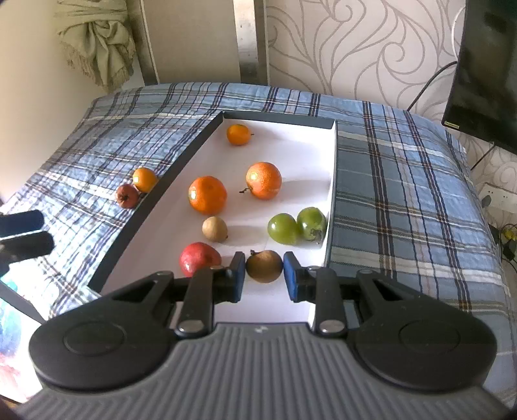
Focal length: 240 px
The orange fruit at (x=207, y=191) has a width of 40 millimetres.
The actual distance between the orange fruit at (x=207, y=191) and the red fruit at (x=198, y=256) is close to 74 millimetres.
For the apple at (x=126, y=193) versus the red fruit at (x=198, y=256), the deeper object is the apple.
